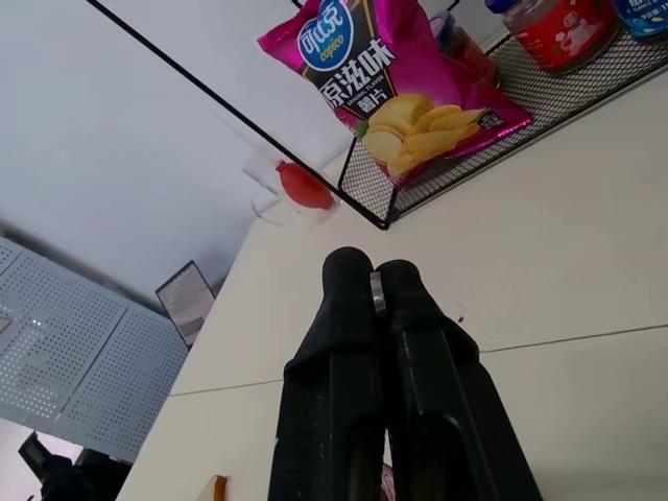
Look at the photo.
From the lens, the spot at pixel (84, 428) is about 51.7 inches away.
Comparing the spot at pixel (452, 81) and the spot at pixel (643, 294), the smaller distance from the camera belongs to the spot at pixel (643, 294).
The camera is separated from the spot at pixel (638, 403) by 6.4 inches.
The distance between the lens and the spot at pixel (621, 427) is 6.4 inches.
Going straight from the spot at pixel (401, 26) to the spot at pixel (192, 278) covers 35.5 inches.
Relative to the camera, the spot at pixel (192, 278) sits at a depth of 41.9 inches.
